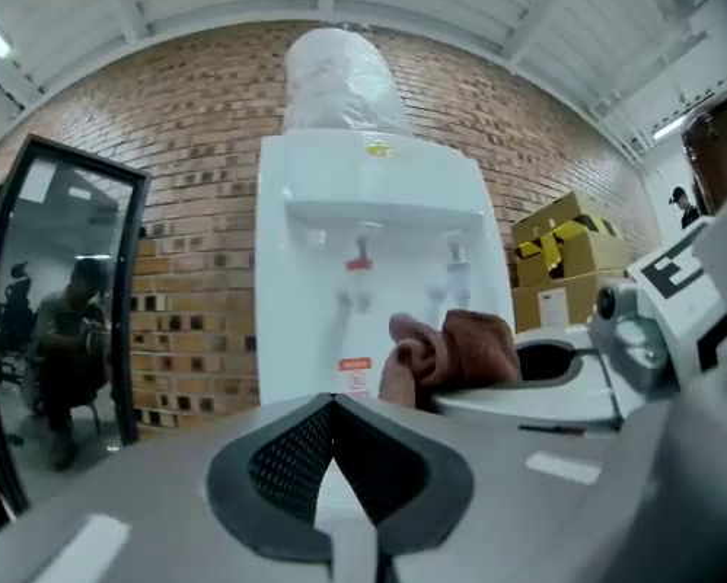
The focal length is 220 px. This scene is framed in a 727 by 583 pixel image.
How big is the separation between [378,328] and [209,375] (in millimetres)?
553

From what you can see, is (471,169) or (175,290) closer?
(471,169)

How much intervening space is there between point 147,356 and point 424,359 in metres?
0.77

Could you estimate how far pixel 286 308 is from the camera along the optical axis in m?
0.19

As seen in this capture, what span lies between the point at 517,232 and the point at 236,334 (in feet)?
3.27

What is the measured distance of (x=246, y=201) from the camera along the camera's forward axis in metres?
0.59

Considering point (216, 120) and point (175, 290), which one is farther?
point (216, 120)

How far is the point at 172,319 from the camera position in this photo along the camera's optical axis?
0.49 m

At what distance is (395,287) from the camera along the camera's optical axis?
0.25 m

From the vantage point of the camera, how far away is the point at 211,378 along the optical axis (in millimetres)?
504

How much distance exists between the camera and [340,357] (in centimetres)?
22.2

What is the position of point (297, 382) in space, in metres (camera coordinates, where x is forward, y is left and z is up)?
(0.200, 0.063, -0.091)

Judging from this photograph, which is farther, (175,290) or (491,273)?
(175,290)

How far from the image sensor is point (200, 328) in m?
0.51

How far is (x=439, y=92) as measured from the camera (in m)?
0.87

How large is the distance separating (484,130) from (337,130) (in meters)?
1.11

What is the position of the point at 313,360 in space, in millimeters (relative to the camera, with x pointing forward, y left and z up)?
(213, 49, -71)
